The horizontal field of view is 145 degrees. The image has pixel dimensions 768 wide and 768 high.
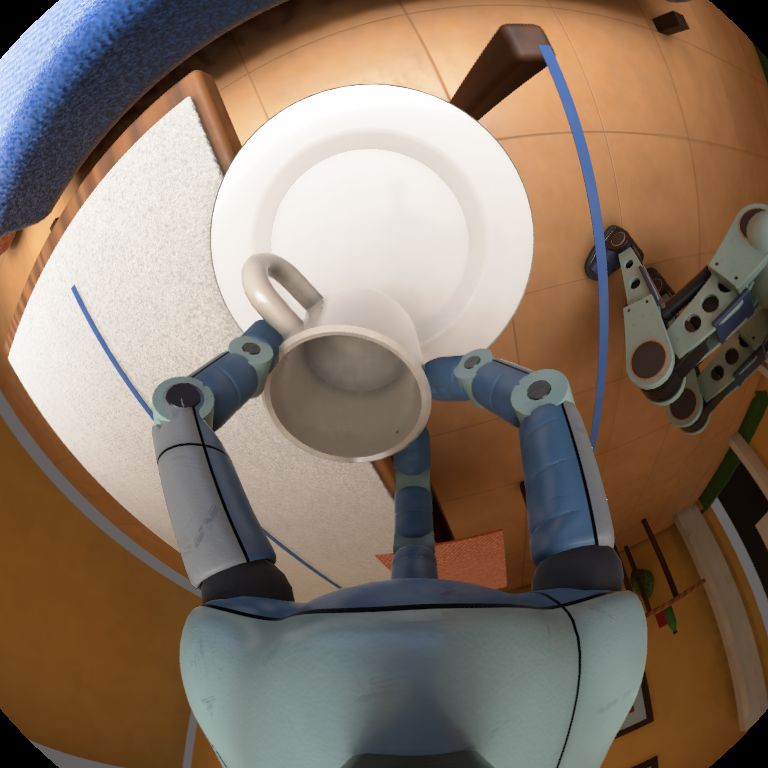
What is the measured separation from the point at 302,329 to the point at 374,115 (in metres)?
0.173

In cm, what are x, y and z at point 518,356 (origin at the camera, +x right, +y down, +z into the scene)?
(35.2, -7.2, 73.8)

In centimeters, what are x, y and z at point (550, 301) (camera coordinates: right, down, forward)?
(40.8, -20.2, 64.8)

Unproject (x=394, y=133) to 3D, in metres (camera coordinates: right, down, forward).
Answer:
(0.007, -0.175, 0.161)

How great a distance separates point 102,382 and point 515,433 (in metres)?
1.019

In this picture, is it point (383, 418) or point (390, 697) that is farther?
point (383, 418)

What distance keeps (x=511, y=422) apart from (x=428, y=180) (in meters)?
0.191

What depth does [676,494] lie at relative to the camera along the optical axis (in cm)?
123.1

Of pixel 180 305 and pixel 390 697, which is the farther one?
pixel 180 305

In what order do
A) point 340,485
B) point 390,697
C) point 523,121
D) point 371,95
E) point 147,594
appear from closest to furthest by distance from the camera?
point 390,697 → point 371,95 → point 340,485 → point 523,121 → point 147,594

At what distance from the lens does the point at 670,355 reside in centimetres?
31.4

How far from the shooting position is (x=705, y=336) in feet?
0.872

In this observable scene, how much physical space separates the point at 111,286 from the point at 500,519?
144.6 cm

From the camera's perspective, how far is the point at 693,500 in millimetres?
1337

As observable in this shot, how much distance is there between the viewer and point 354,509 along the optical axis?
1.346ft

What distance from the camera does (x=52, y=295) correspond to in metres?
0.219

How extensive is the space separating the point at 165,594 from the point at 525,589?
3772mm

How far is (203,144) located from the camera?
160 mm

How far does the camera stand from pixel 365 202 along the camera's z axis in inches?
7.83

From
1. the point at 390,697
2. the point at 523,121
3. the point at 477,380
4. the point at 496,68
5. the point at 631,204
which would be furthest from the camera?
the point at 631,204

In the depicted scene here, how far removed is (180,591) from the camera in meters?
2.484

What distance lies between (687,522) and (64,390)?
10.453ft

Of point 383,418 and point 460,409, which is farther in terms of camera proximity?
point 460,409
